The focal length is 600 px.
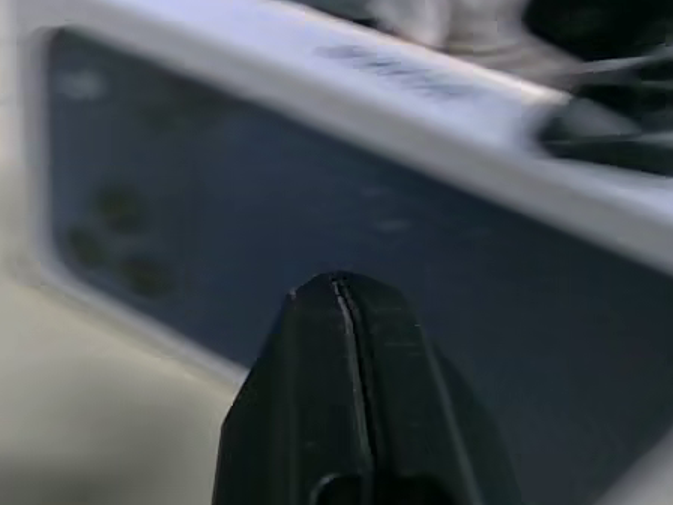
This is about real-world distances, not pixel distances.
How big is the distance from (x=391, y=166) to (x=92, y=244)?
3.47 inches

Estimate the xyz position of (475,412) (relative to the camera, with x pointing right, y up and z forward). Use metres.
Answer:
(0.015, -0.018, 0.067)

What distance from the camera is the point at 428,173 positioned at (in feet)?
0.369

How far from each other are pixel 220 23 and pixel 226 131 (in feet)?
0.074

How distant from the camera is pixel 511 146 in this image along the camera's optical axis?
4.28 inches

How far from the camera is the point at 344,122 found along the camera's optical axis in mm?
114

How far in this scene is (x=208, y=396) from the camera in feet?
0.524

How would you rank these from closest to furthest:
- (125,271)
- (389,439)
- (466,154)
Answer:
(389,439) < (466,154) < (125,271)

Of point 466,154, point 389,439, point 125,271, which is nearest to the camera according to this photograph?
point 389,439

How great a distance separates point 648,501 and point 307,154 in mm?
106

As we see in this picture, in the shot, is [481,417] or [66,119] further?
[66,119]

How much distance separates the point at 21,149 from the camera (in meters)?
0.146

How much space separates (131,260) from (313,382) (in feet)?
0.342

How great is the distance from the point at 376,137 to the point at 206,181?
4.1cm

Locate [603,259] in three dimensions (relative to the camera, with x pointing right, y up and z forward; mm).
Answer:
(48, -1, 111)

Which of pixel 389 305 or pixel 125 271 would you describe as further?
pixel 125 271

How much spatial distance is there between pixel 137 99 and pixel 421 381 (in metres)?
0.094

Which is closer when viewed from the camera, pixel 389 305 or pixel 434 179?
pixel 389 305

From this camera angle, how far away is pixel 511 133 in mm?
113

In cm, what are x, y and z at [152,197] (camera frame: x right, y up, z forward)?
(-4.4, 1.3, 13.9)

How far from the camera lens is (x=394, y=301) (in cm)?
8.0

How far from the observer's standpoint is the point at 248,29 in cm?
12.0

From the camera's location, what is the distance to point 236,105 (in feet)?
0.391
